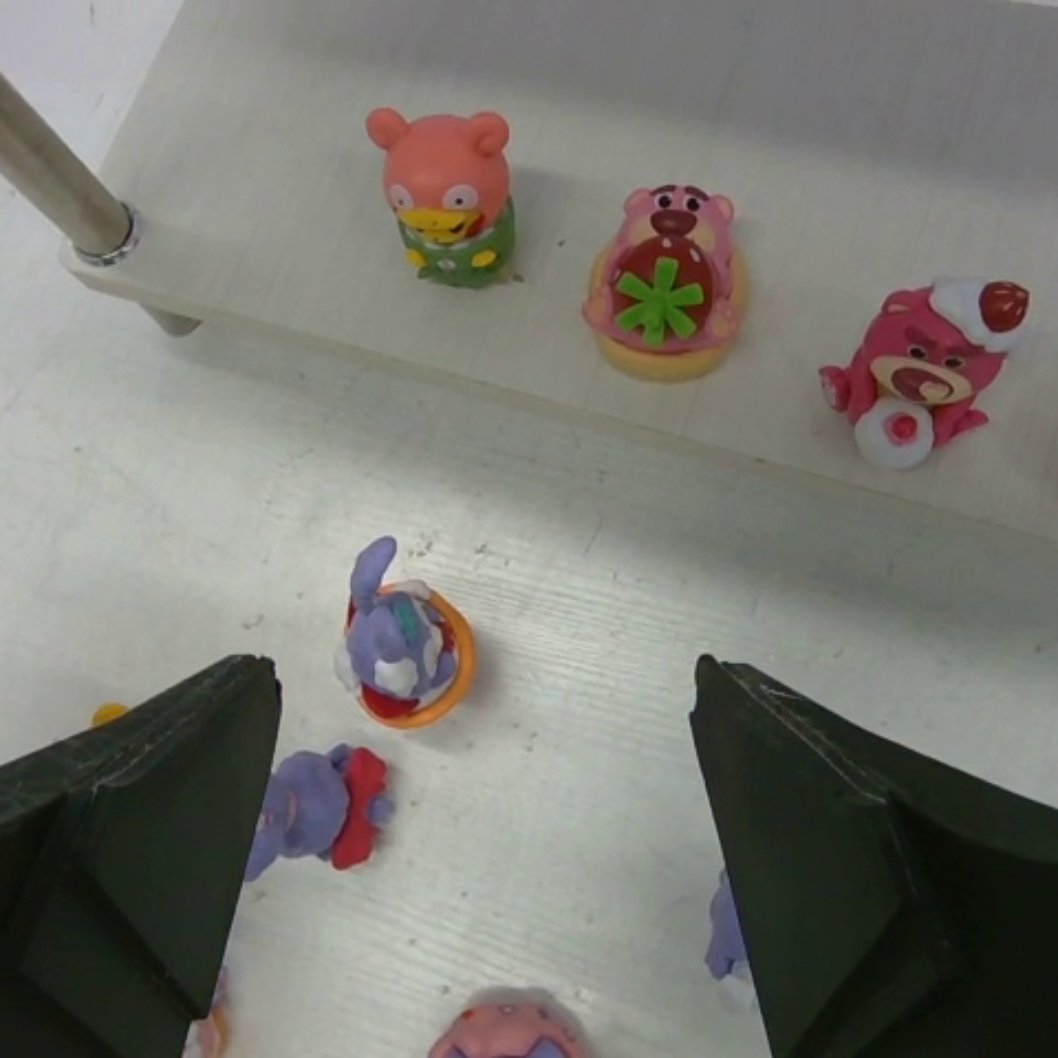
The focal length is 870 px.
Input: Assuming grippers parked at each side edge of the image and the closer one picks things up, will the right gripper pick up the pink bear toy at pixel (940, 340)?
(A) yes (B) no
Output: A
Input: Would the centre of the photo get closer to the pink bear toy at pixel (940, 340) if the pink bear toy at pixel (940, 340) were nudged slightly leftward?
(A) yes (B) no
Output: A
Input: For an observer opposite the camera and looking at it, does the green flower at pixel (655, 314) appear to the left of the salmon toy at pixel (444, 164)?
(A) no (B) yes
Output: B
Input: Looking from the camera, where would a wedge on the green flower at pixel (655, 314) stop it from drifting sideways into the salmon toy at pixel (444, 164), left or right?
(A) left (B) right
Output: A
